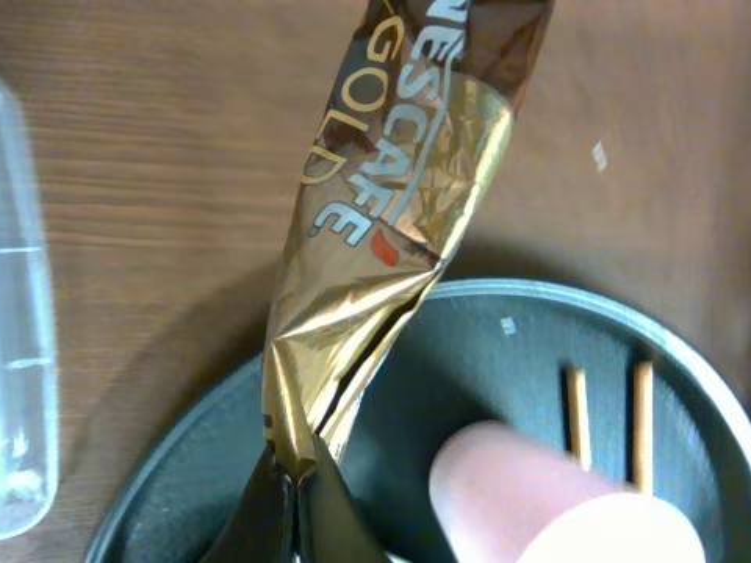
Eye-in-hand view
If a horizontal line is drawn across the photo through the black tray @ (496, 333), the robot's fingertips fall below it.
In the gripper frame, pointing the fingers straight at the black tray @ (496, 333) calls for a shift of 9.2 centimetres to the right and 5.5 centimetres down.
